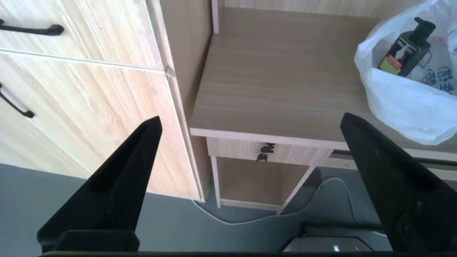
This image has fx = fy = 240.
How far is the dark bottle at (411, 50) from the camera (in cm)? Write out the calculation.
Physical size ≈ 6.6 cm
Edges: (397, 38), (421, 58)
Size in the image = √((421 - 397)² + (58 - 38)²) = 31 px
Distance from the camera = focal length · physical size / size in the image = 240 · 6.6 / 31 = 51.1 cm
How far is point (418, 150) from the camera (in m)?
0.47
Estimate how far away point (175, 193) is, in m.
1.02
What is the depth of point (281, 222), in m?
1.07
